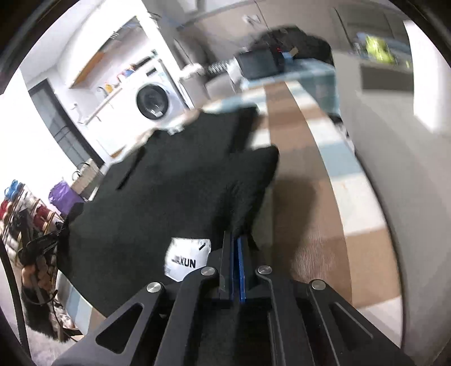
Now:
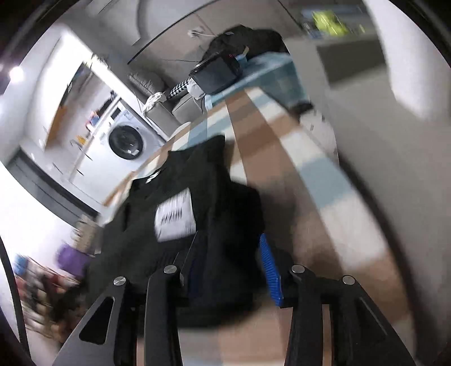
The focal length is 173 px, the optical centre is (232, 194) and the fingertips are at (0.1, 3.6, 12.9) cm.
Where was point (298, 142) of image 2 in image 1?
[324, 128]
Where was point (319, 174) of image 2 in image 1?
[336, 153]
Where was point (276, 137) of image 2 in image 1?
[305, 119]
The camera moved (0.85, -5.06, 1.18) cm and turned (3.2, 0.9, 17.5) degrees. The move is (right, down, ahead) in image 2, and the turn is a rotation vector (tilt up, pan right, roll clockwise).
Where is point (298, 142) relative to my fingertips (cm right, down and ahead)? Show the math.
Same point in image 1: (324, 128)
Lens distortion: too large to triangulate
Depth: about 20.2 cm
Right of the camera: about 8.5 cm
Down from the camera: about -6.6 cm
From the fingertips = (right, down, depth) - fingertips = (8.5, -6.6, 20.2) - (0.1, 3.6, 12.9) = (8.4, -10.2, 7.3) cm
Between the fingers? no
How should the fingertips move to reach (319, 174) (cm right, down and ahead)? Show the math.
Same point in image 1: (336, 153)
Lens distortion: too large to triangulate
Depth: about 16.3 cm
Right of the camera: about 9.0 cm
Down from the camera: about -2.1 cm
From the fingertips = (right, down, depth) - fingertips = (9.0, -2.1, 16.3) - (0.1, 3.6, 12.9) = (8.9, -5.7, 3.4) cm
Between the fingers? no
